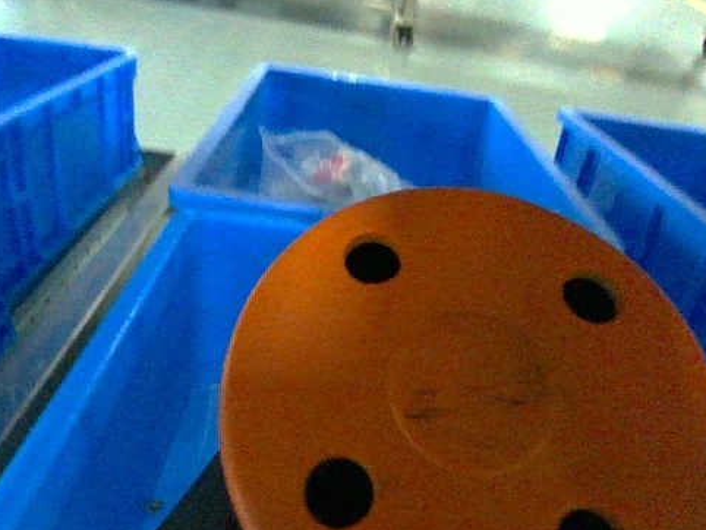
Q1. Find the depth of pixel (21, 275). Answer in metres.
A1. 0.549 metres

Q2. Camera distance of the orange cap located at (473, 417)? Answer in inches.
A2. 2.7 inches

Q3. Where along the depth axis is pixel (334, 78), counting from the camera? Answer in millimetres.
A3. 821 millimetres

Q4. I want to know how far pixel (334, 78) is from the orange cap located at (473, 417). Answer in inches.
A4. 31.6 inches

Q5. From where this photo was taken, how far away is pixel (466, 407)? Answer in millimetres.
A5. 70 millimetres

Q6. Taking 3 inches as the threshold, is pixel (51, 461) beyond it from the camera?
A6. Yep

